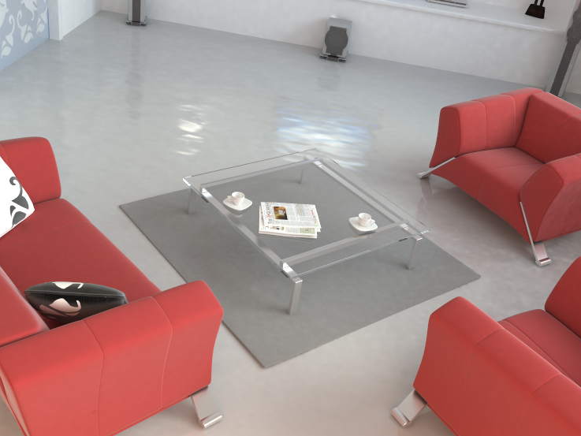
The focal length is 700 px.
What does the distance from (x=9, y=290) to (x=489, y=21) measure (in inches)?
244

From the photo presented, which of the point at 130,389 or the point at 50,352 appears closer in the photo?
the point at 50,352

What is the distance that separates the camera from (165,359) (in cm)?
290

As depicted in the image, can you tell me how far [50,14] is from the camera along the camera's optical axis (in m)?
6.90

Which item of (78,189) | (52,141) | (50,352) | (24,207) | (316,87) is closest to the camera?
(50,352)

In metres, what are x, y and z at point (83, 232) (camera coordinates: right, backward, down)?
(-1.08, -3.64, 0.07)

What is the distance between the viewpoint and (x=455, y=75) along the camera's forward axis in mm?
7730

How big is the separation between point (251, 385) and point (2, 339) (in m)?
1.34

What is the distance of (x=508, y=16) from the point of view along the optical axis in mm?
7581

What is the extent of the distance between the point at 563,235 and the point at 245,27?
4.47 m

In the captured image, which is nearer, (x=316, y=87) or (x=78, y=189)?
(x=78, y=189)

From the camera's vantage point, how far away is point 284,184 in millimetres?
4576

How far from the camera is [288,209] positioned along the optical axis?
4254mm

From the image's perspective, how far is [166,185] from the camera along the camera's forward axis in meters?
4.93

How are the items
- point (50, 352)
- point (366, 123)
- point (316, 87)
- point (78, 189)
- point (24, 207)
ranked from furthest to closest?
1. point (316, 87)
2. point (366, 123)
3. point (78, 189)
4. point (24, 207)
5. point (50, 352)

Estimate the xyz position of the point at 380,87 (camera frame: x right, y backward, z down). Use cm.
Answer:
(91, -712, -133)

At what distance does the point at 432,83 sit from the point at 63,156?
13.2 feet

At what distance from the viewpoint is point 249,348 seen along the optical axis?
11.9 ft

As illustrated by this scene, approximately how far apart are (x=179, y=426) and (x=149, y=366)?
1.57ft

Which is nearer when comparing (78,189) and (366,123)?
(78,189)

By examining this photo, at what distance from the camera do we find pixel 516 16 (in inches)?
301

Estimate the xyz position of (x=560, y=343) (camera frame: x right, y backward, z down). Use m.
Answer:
(1.31, -3.42, 0.61)

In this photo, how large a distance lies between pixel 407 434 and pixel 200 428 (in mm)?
971
